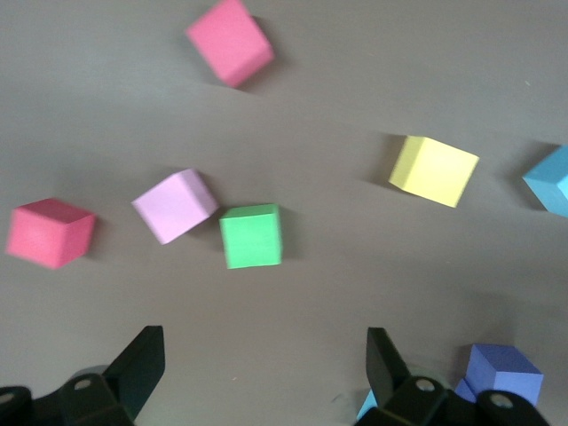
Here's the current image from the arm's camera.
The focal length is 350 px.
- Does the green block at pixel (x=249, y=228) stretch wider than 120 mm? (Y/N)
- N
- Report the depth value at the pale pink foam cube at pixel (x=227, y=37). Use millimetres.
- 345 mm
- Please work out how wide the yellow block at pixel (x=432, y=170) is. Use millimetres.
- 80 mm
